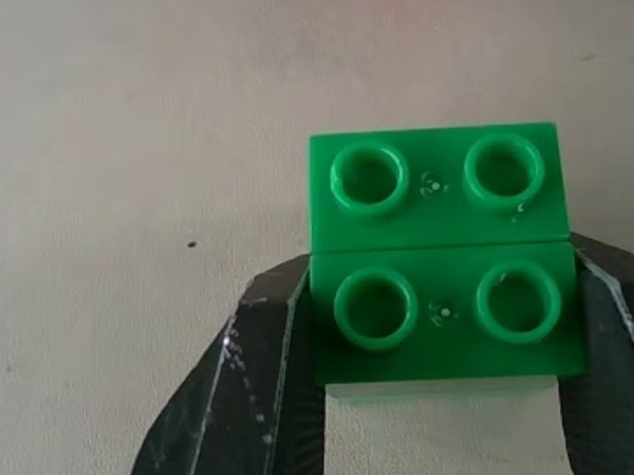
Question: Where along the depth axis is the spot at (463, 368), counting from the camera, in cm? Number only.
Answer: 8.2

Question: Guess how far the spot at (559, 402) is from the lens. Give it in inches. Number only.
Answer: 3.2

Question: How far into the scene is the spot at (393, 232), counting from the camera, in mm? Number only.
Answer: 89

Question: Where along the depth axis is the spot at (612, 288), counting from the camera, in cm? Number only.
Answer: 7.4

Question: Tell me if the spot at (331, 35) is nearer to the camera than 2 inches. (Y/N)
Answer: N

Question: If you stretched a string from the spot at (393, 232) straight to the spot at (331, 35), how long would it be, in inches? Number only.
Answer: 2.2

